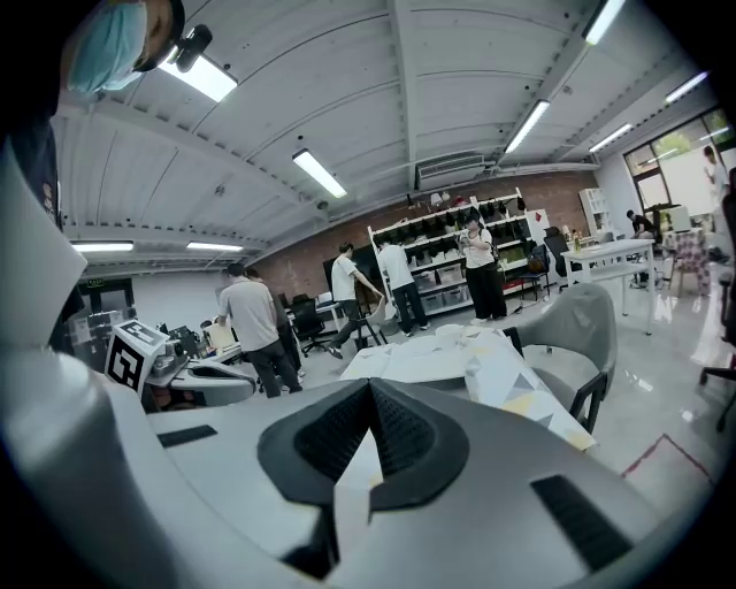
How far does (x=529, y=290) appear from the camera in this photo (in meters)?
2.69

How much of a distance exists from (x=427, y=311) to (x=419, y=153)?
9.405 ft

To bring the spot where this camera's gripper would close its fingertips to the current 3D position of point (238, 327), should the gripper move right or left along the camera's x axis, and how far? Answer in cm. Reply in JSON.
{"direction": "left", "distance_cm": 123.8}

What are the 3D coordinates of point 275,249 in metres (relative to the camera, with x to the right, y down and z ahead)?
(-2.517, -1.175, 4.237)

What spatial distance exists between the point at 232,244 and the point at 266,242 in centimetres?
105.1

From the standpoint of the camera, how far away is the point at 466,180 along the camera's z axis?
3.06 meters

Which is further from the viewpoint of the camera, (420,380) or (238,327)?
(238,327)

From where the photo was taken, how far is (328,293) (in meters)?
3.97

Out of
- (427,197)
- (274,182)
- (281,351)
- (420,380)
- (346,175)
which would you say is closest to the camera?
(420,380)

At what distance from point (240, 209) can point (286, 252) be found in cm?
175.5

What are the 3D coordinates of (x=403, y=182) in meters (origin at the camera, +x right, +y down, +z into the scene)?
(0.713, -2.379, 3.334)

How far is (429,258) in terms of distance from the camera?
3.01 m

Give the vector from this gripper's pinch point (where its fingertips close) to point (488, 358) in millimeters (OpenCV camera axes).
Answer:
(413, 171, 404)

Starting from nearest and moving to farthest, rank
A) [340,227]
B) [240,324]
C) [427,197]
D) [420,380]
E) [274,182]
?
[420,380] → [240,324] → [274,182] → [427,197] → [340,227]

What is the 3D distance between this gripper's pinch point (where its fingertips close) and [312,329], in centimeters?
355.3

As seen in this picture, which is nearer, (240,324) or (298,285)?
(240,324)

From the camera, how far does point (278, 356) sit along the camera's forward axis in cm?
161.1

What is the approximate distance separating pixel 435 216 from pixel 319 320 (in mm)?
3010

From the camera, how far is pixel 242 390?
0.17 metres

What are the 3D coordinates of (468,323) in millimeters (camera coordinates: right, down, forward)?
(1513, 472, 2437)

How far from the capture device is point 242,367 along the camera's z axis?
3222 millimetres

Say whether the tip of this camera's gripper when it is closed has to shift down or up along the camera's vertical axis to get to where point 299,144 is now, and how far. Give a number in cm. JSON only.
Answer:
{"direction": "up", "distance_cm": 193.7}

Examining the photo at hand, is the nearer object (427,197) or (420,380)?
(420,380)

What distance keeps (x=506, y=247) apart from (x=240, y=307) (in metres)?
4.16

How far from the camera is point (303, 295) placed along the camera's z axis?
355.2 centimetres

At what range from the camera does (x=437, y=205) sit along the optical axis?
2928 millimetres

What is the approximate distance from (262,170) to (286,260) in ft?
8.54
